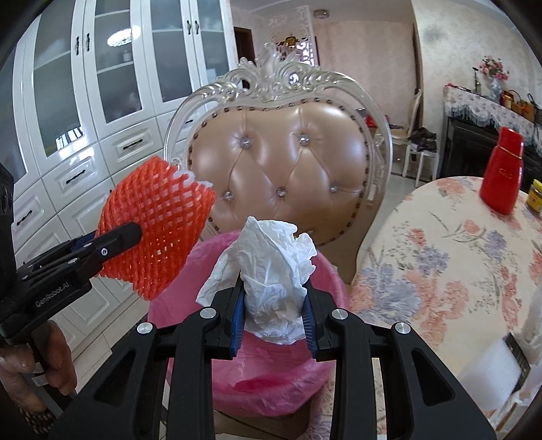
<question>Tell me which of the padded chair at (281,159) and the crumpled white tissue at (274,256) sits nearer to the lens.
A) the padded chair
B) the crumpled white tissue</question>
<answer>B)</answer>
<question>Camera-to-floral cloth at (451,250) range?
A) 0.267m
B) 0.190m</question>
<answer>A)</answer>
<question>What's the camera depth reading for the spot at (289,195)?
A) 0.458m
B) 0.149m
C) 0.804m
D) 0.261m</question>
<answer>A)</answer>
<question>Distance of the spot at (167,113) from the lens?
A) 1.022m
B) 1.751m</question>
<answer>A)</answer>
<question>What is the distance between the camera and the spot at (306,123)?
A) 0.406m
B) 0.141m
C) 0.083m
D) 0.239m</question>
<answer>A)</answer>
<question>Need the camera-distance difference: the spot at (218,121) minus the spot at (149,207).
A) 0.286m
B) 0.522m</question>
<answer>A)</answer>
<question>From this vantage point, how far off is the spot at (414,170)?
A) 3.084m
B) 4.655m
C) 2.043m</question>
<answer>C)</answer>
